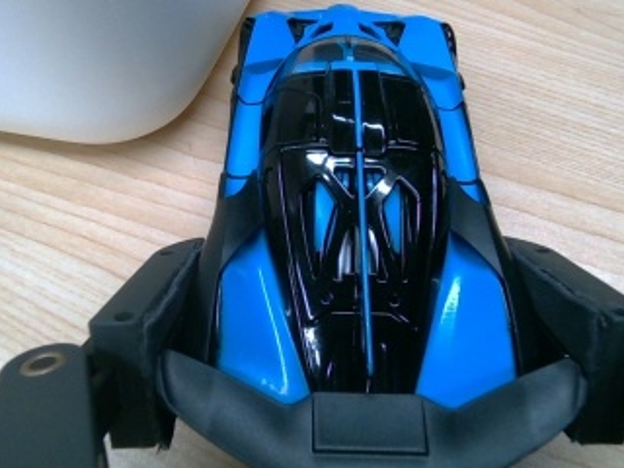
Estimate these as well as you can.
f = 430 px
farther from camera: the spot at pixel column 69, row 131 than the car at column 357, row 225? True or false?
True
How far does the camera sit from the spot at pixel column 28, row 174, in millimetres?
Close to 133 millimetres.
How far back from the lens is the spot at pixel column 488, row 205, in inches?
It's about 3.4 inches away.
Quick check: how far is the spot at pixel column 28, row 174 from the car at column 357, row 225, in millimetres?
Approximately 114 millimetres.
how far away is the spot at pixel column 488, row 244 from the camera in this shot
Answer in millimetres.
81 millimetres.
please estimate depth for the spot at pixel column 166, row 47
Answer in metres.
0.116 metres, roughly.
